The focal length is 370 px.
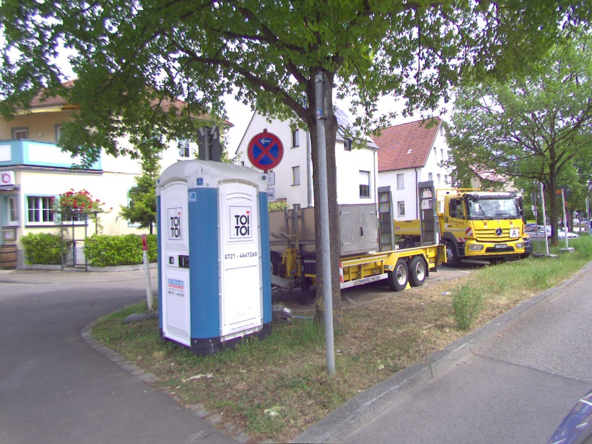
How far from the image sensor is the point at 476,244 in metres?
12.7

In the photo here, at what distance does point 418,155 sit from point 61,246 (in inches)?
1336

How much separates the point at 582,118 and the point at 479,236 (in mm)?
10058

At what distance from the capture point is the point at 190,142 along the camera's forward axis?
65.4 ft

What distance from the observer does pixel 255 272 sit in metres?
7.15

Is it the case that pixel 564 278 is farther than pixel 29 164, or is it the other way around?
pixel 29 164

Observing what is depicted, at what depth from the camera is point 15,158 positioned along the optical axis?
48.5 ft

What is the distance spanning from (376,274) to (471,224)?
19.4 feet

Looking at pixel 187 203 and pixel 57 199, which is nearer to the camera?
pixel 187 203

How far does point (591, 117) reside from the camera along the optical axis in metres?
17.9

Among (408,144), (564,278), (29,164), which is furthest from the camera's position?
(408,144)

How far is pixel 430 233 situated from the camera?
36.8 feet

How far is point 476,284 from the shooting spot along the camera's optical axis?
323 inches

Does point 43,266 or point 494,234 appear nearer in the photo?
point 494,234

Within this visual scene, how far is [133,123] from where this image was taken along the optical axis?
7260mm

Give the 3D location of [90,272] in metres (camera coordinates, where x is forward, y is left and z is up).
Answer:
(13.88, 7.73, -1.83)

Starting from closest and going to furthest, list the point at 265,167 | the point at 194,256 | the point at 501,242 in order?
1. the point at 194,256
2. the point at 265,167
3. the point at 501,242

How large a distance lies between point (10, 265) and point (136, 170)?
631 cm

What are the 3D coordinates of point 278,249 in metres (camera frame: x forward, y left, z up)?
(8.59, 0.42, -0.62)

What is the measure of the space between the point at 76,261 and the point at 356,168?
21.2 m

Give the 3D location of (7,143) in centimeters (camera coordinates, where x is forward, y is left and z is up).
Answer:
(1485, 1168, 306)

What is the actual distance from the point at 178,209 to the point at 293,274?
3886mm

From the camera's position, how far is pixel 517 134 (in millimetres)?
18849
